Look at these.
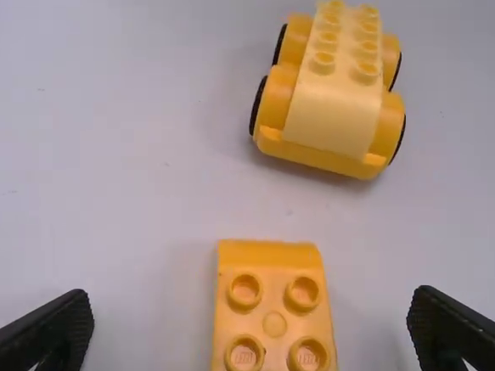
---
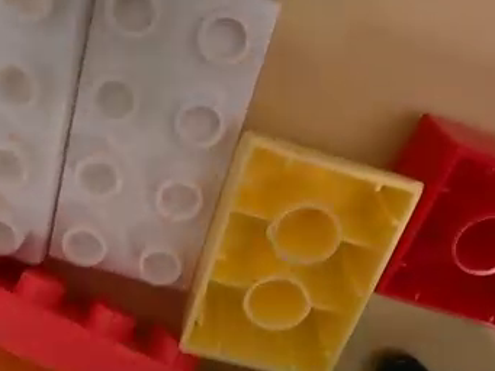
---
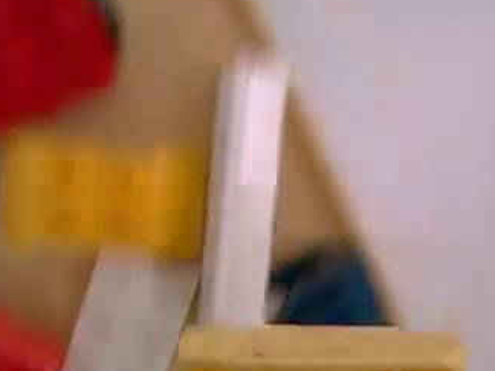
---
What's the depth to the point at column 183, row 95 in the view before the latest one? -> 10.4 cm
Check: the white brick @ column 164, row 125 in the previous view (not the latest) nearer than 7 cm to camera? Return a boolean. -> False
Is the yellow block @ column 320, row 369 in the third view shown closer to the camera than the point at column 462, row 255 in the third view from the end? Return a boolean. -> True
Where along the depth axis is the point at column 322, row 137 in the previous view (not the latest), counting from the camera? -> 12.0 cm
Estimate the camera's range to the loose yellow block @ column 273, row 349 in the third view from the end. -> 8.2 cm
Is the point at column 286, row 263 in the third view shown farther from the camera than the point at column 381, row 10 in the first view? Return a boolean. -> False
